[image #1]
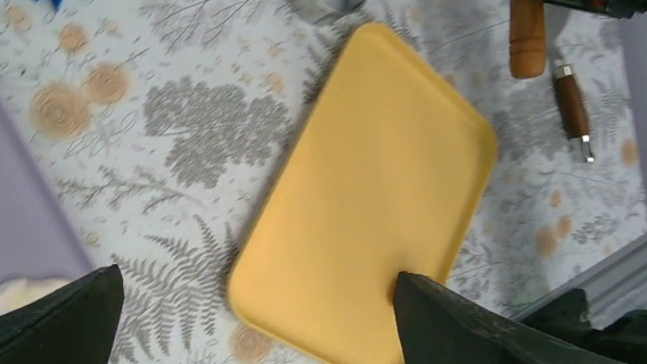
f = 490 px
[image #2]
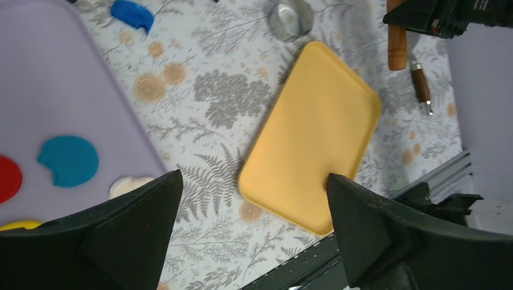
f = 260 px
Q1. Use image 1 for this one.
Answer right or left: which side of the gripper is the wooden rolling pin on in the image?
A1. Right

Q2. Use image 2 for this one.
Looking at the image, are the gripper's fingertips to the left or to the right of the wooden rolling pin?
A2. Left

